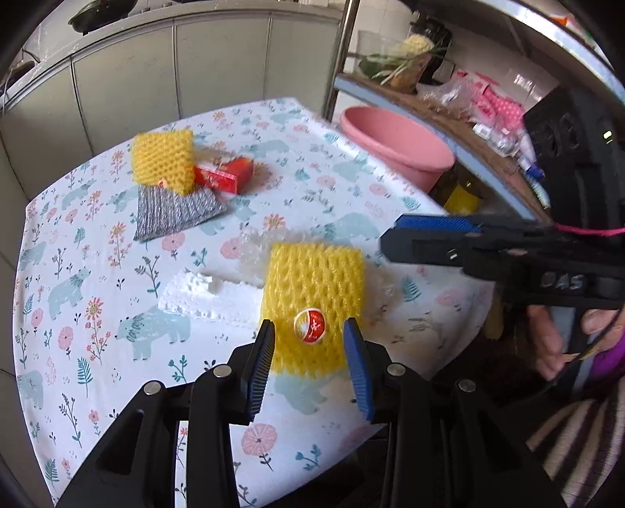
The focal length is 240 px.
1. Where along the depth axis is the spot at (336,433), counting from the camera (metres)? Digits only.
0.119
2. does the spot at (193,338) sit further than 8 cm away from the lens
yes
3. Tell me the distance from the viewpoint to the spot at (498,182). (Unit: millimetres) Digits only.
360
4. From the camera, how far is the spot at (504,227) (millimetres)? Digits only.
123
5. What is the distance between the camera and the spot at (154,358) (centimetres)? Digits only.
13.0
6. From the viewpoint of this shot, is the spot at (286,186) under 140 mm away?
no
